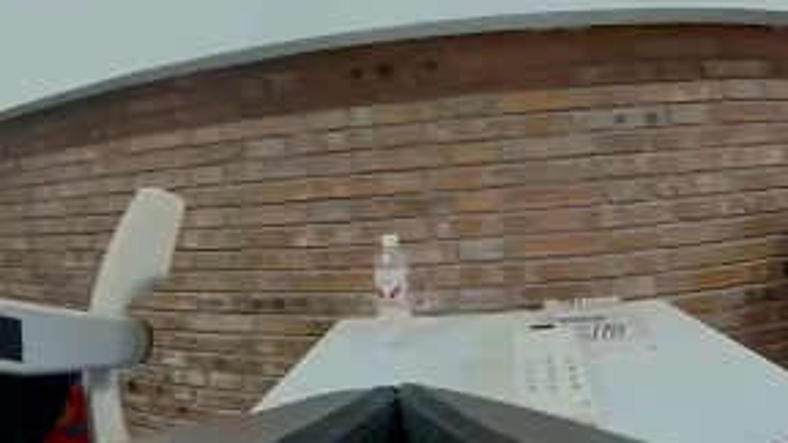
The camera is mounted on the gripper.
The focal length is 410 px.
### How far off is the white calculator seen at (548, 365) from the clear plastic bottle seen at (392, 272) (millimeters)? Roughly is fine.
345

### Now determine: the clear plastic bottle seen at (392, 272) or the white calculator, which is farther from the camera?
clear plastic bottle

